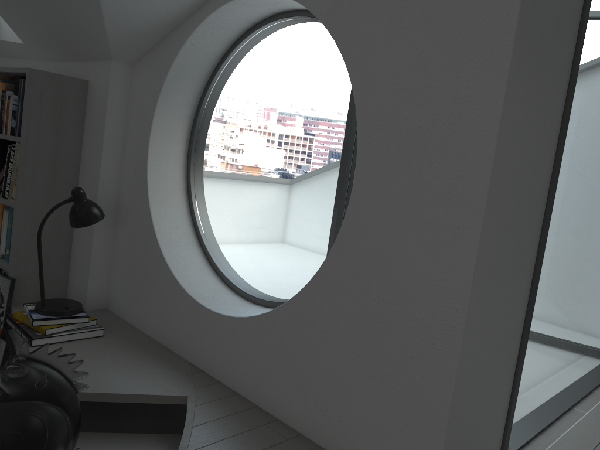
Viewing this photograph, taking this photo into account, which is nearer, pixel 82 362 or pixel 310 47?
pixel 82 362

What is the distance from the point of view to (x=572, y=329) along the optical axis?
22.8 m

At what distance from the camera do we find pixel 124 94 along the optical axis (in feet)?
9.98

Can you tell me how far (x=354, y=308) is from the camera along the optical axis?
1.88 meters

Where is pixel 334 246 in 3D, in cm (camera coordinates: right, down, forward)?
(13, 14, 196)

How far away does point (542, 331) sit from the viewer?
22958mm

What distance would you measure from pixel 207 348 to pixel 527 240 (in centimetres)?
151

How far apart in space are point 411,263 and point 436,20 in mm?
802

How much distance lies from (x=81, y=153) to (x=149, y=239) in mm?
792

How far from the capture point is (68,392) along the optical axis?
1.65m

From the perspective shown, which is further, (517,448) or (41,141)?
(41,141)

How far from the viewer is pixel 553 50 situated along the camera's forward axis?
174 centimetres

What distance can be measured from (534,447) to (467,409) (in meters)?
0.73

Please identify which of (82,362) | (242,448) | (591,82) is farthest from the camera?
(591,82)

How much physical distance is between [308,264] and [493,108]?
20117mm

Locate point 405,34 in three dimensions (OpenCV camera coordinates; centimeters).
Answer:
(36, -60, 177)

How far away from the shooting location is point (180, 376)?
2399 mm

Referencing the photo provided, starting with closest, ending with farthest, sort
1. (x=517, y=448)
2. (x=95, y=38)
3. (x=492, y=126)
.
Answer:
1. (x=492, y=126)
2. (x=517, y=448)
3. (x=95, y=38)

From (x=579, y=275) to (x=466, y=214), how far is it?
24655mm

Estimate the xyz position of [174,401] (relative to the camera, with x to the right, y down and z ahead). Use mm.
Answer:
(-535, 819, 2211)

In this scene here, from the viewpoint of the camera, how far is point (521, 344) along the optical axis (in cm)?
199

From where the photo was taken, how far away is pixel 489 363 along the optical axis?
180cm

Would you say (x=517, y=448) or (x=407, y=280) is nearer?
(x=407, y=280)
